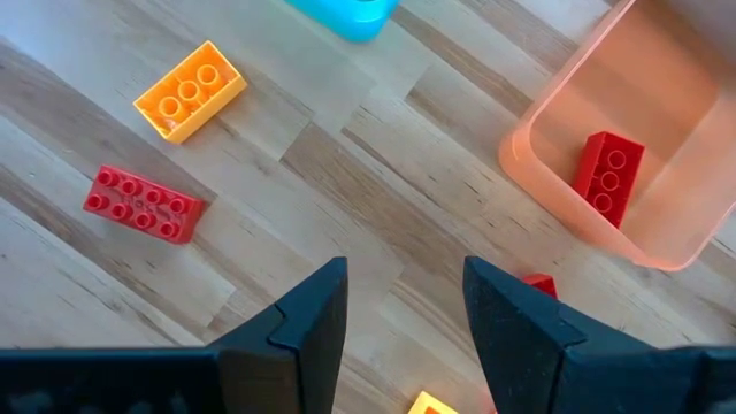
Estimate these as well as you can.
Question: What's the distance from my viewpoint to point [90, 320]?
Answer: around 25.3 cm

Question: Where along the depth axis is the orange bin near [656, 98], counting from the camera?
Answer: around 28.8 cm

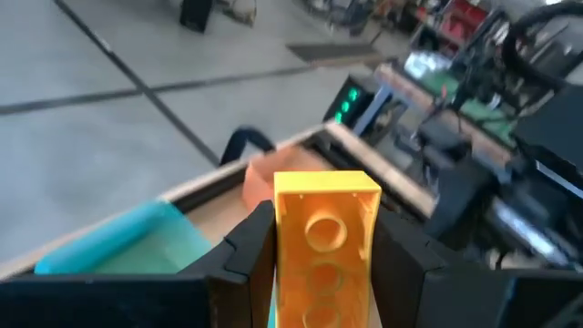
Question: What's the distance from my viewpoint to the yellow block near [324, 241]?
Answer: around 9.4 cm

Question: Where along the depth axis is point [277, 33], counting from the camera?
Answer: around 403.6 cm

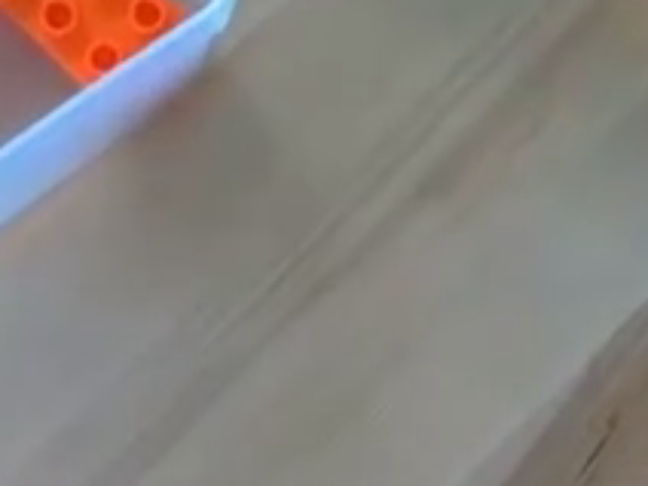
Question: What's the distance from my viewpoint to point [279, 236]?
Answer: around 28.3 cm

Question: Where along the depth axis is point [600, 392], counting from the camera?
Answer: around 28.3 cm

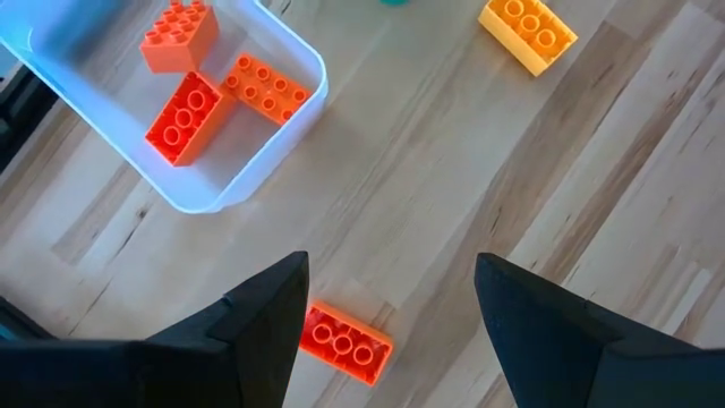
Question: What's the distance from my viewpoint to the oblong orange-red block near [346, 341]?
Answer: around 25.9 cm

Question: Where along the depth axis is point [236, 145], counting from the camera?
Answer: around 28.5 cm

